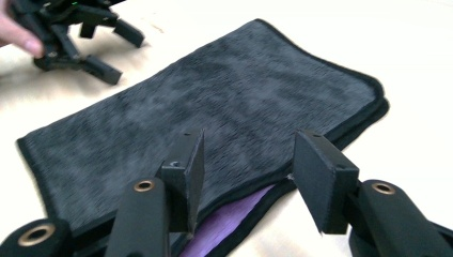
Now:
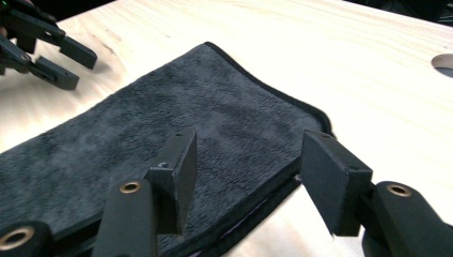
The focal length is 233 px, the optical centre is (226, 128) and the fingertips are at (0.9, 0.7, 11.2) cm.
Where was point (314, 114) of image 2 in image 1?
[366, 80]
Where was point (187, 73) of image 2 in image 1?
[240, 46]
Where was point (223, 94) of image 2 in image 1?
[276, 64]
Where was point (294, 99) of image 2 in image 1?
[344, 68]
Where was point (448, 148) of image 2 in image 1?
out of view
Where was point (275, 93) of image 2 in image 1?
[325, 63]
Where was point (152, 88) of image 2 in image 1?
[210, 58]
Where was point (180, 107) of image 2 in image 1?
[236, 74]
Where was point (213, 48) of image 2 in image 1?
[263, 24]
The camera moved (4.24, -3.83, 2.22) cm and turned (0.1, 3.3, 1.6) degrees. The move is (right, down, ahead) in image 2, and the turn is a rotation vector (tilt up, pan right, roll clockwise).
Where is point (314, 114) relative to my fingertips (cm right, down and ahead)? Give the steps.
Match in image 1: (366, 80)
Lens distortion: small
Without the rotation = (366, 80) rotated by (-0.1, -3.3, -1.6) degrees = (347, 78)
Shift in y = 78 - 114 = -36 px
Pixels from centre = 78 - 128 = -50 px
Depth = (focal length · move down - pixels from centre · move ahead) / shift = (233 · (-3.83) - (-50) · 2.22) / (-36) = (-892.39 - (-111)) / (-36) = -781.39 / (-36) = 21.7 cm
Right of the camera = (x - centre x) · depth / focal length = (314 - 226) · 21.7 / 233 = 8.2 cm
Down from the camera = (y - centre y) · depth / focal length = (114 - 128) · 21.7 / 233 = -1.3 cm
From the fingertips = (right, down, depth) - fingertips = (8.2, -1.3, 21.7) - (0.9, 0.7, 11.2) = (7.3, -2.0, 10.5) cm
Would closing now pinch that exact spot? no
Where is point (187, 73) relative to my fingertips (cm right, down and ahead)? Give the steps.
Match in image 1: (240, 46)
Lens distortion: small
Without the rotation = (240, 46) rotated by (-0.1, -3.3, -1.6) degrees = (224, 46)
Shift in x = 224 - 187 = 37 px
Pixels from centre = 224 - 226 = -2 px
Depth = (focal length · move right - pixels from centre · move ahead) / shift = (233 · 4.24 - (-2) · 2.22) / 37 = (987.92 - (-4.44)) / 37 = 992.36 / 37 = 26.8 cm
Right of the camera = (x - centre x) · depth / focal length = (187 - 226) · 26.8 / 233 = -4.5 cm
Down from the camera = (y - centre y) · depth / focal length = (73 - 128) · 26.8 / 233 = -6.3 cm
From the fingertips = (right, down, depth) - fingertips = (-4.5, -6.3, 26.8) - (0.9, 0.7, 11.2) = (-5.4, -7.0, 15.6) cm
Would closing now pinch that exact spot? no
